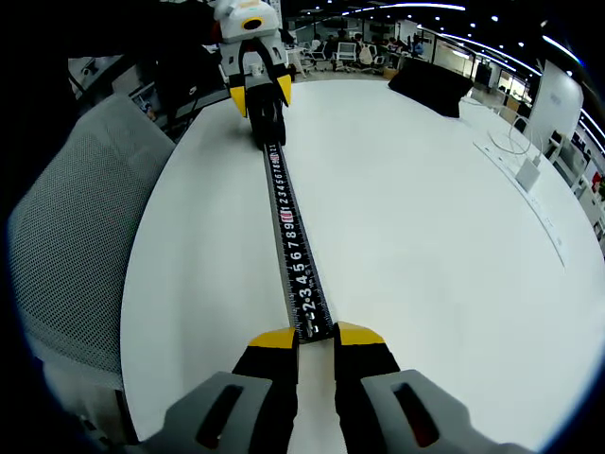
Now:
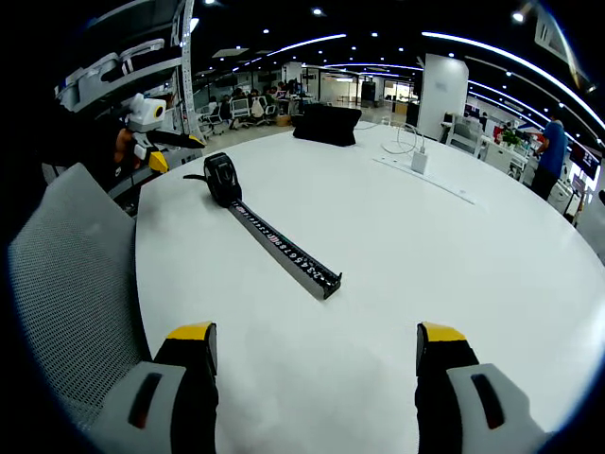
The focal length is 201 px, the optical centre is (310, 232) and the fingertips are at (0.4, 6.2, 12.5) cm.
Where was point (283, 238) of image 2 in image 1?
[297, 218]
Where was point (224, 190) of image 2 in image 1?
[265, 126]
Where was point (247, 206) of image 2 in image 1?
[284, 155]
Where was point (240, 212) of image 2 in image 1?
[271, 162]
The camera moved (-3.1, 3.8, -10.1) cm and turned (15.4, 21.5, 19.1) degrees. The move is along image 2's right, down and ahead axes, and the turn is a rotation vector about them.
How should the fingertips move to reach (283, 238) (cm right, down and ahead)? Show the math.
Match in image 1: (297, 218)
Lens distortion: small
Without the rotation = (297, 218) rotated by (-15.4, -21.5, -19.1) degrees = (220, 293)
Disparity in x = 220 - 283 = -63 px
Pixels from centre = 220 - 310 = -90 px
Depth = (focal length * move right - pixels from centre * move ahead) / disparity = (201 * (-3.1) - (-90) * (-10.1)) / (-63) = (-623.1 - 909) / (-63) = -1532.1 / (-63) = 24.3 cm
Right of the camera = (x - centre x) * depth / focal length = (283 - 310) * 24.3 / 201 = -3.3 cm
Down from the camera = (y - centre y) * depth / focal length = (238 - 232) * 24.3 / 201 = 0.7 cm
From the fingertips = (right, down, depth) - fingertips = (-3.3, 0.7, 24.3) - (0.4, 6.2, 12.5) = (-3.7, -5.5, 11.8) cm
Would closing now pinch that exact spot? no
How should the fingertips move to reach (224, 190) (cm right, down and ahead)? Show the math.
Match in image 1: (265, 126)
Lens distortion: noticeable, but triangulation still works here
Without the rotation = (265, 126) rotated by (-15.4, -21.5, -19.1) degrees = (155, 209)
Disparity in x = 155 - 224 = -69 px
Pixels from centre = 155 - 310 = -155 px
Depth = (focal length * move right - pixels from centre * move ahead) / disparity = (201 * (-3.1) - (-155) * (-10.1)) / (-69) = (-623.1 - 1565.5) / (-69) = -2188.6 / (-69) = 31.7 cm
Right of the camera ~ -14.6 cm
Down from the camera ~ -7.2 cm
From the fingertips = (right, down, depth) - fingertips = (-14.6, -7.2, 31.7) - (0.4, 6.2, 12.5) = (-15.0, -13.4, 19.2) cm
Would closing now pinch that exact spot? no
